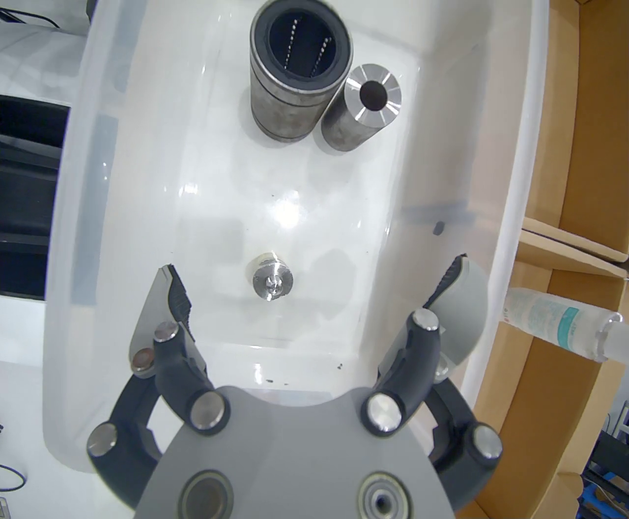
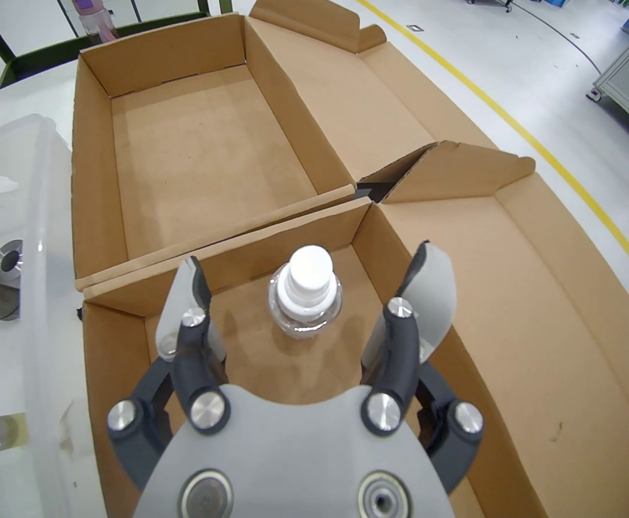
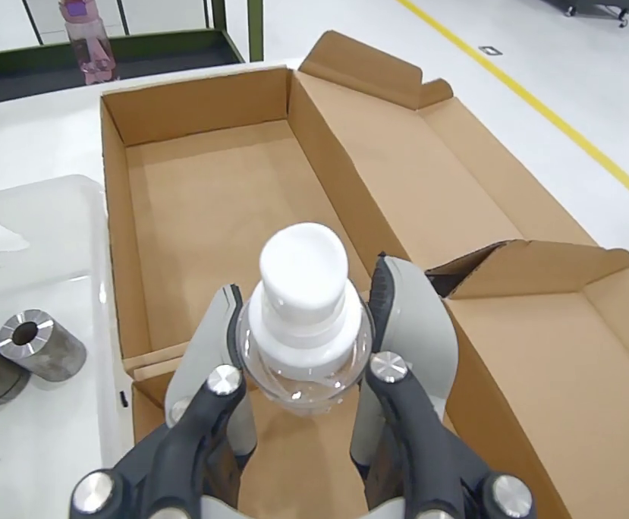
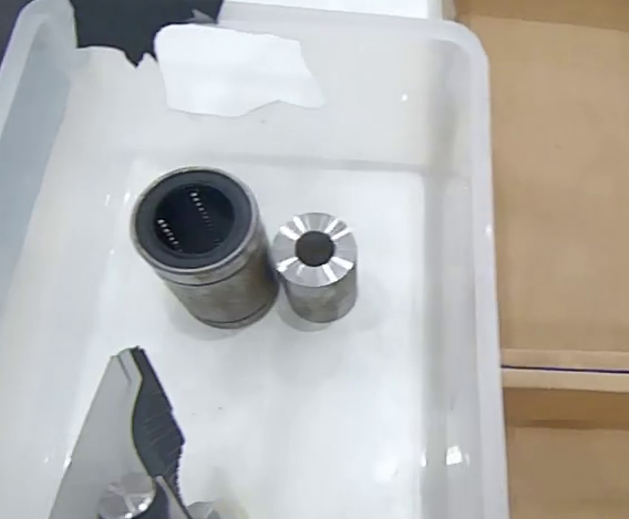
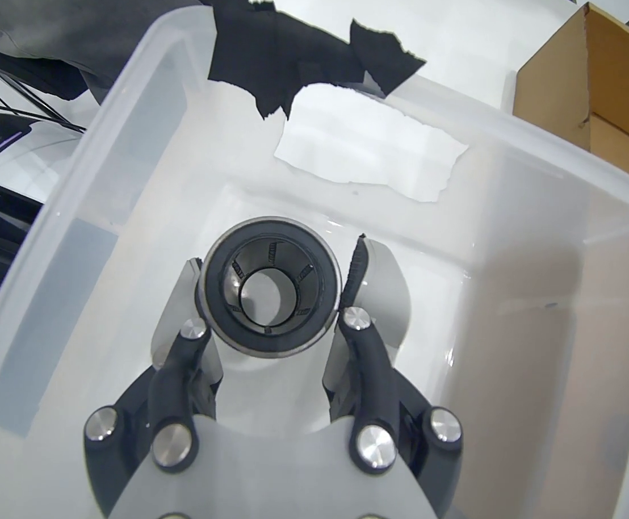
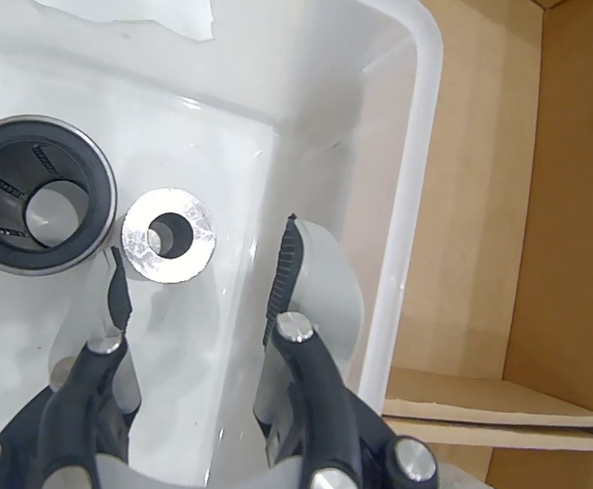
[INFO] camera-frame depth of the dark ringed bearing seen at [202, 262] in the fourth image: 23 cm
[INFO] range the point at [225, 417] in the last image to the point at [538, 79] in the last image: 35 cm
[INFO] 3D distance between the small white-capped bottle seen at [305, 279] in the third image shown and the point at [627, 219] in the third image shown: 179 cm
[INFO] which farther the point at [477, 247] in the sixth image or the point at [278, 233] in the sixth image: the point at [477, 247] in the sixth image
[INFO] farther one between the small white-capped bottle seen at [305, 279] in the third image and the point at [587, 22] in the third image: the point at [587, 22] in the third image
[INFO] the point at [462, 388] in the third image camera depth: 25 cm
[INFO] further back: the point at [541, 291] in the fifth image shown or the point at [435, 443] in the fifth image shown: the point at [541, 291] in the fifth image shown
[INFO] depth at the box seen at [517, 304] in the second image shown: 18 cm
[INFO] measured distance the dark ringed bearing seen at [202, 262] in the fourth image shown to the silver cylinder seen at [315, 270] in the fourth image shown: 5 cm
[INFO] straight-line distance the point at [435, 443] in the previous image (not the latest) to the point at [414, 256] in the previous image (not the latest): 13 cm
